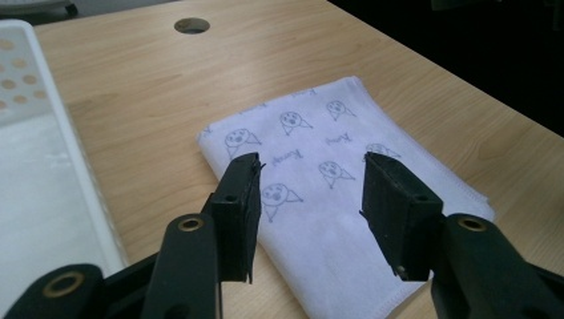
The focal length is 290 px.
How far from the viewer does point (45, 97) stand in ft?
0.861

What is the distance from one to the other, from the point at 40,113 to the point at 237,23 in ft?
0.903

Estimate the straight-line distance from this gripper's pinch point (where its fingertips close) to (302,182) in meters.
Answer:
0.104

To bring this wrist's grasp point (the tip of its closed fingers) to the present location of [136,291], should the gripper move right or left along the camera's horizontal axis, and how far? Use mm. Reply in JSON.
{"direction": "left", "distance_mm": 42}

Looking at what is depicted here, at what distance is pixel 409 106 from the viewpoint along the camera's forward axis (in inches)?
13.14

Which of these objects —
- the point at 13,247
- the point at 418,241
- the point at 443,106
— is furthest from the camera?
the point at 443,106

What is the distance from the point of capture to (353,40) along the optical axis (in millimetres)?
424

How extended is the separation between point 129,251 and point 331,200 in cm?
14.8

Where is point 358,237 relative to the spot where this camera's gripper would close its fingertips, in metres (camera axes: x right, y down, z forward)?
(0.042, 0.051, 0.084)

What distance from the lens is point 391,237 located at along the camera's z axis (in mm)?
82

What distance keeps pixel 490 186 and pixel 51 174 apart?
0.383 meters

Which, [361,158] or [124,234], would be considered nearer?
[124,234]

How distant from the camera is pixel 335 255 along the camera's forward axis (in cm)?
18.6

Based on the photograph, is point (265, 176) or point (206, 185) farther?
point (206, 185)

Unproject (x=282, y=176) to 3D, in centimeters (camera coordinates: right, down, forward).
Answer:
(0.0, 1.2, 21.6)

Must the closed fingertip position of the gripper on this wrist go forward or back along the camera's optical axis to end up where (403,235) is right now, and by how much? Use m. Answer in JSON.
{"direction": "back", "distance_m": 0.037}

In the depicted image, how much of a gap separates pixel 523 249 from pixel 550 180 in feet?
0.325

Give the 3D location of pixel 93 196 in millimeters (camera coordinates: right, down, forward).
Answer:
(-89, 17, 135)

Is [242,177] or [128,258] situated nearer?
[242,177]

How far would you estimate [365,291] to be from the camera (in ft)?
0.571

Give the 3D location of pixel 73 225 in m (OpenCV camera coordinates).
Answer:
(-0.151, 0.047, 0.207)

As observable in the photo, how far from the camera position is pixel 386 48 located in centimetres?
41.8

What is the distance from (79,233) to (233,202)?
190mm

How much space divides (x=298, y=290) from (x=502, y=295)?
143 mm

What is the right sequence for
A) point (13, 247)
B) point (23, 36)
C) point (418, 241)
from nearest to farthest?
point (418, 241), point (13, 247), point (23, 36)

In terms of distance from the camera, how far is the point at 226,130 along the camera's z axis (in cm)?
24.0

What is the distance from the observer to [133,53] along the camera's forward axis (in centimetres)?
35.4
